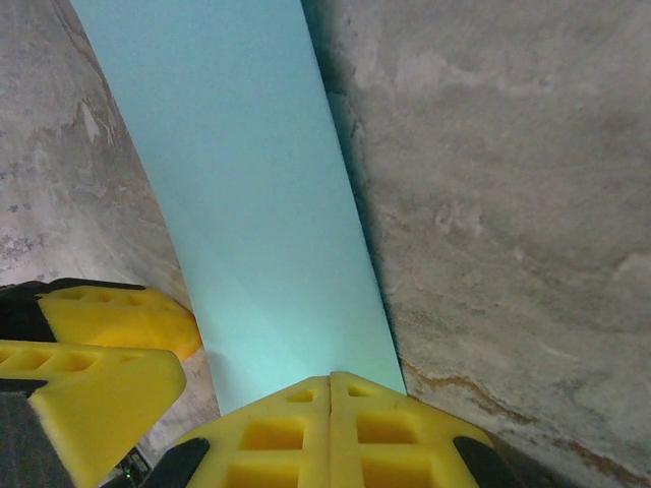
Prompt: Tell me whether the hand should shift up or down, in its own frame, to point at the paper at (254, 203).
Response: up

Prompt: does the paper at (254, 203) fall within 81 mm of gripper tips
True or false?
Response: true

